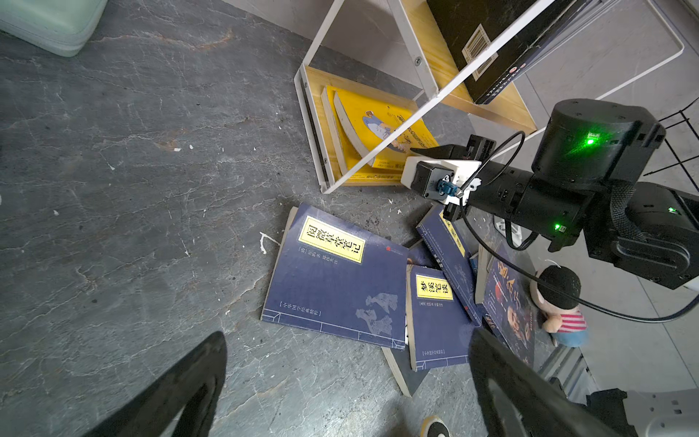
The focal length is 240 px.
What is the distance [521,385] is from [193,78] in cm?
40.9

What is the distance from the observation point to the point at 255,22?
1.381ft

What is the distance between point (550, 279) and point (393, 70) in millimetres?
622

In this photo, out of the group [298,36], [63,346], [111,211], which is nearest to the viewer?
[63,346]

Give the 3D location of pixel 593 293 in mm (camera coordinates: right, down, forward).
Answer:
(657, 216, 656)

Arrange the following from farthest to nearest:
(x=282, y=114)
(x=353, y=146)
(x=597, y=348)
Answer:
1. (x=597, y=348)
2. (x=282, y=114)
3. (x=353, y=146)

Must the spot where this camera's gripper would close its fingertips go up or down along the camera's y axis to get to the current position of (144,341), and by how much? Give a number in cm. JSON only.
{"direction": "down", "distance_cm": 5.5}

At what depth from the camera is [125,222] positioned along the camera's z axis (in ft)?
0.75

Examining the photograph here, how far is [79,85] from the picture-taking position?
24.6 cm

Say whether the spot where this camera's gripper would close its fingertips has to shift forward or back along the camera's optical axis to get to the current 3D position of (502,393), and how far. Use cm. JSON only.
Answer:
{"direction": "back", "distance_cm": 2.1}

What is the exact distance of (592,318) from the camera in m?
0.66

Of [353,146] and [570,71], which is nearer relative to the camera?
[353,146]

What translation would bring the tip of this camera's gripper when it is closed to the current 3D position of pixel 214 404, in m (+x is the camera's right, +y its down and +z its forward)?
(-0.048, 0.016, -0.005)

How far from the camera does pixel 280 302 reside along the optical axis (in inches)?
10.60

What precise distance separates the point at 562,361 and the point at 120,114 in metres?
0.94

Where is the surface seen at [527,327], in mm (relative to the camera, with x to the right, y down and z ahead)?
(378, 237, 519)

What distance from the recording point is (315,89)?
0.39m

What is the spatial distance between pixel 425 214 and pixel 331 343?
0.27 m

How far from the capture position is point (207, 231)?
0.26 metres

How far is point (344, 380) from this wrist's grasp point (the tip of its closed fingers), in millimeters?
240

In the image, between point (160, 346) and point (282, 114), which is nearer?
point (160, 346)

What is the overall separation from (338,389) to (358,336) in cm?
5.7

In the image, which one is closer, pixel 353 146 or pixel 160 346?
pixel 160 346

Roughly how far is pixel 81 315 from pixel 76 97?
196 mm

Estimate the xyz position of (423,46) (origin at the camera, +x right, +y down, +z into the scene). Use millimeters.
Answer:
(71, -144, 234)

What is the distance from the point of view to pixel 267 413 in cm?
23.7

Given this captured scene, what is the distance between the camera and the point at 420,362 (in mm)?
328
